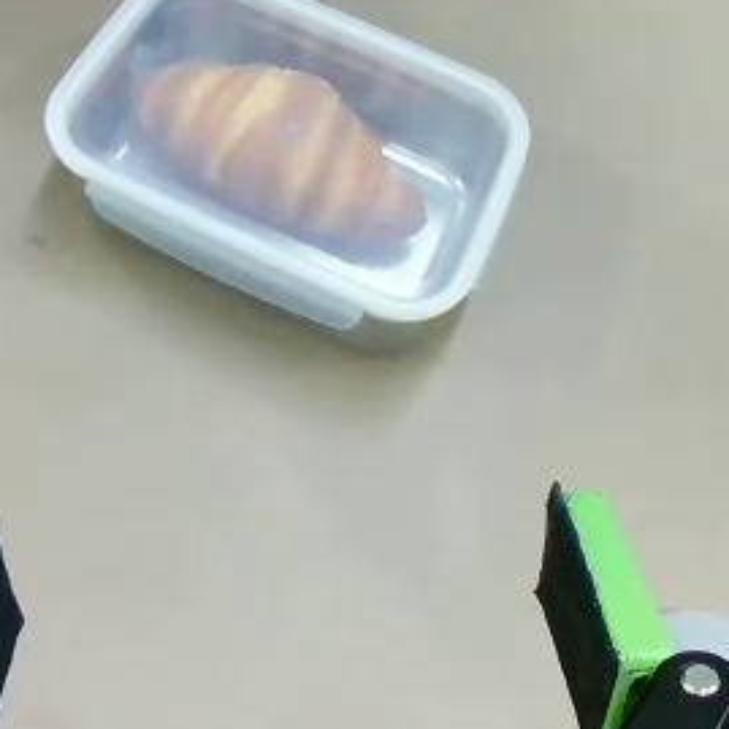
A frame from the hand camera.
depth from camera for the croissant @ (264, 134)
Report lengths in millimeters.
430 millimeters
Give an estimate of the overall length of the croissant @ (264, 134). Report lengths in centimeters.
14.2 centimeters
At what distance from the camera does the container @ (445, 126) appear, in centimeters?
44.6 centimeters
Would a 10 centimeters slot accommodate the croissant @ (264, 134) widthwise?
yes
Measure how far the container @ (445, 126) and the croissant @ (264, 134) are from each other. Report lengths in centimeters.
8.6 centimeters
